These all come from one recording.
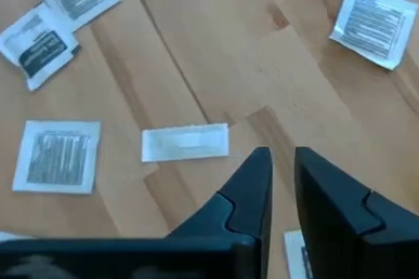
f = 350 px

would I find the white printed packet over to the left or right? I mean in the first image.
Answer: right
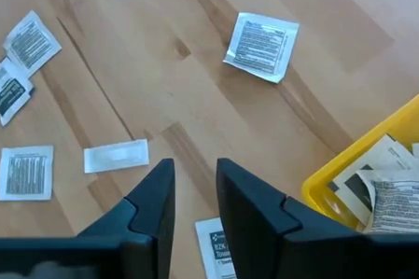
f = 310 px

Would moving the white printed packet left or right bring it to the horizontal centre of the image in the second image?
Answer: right
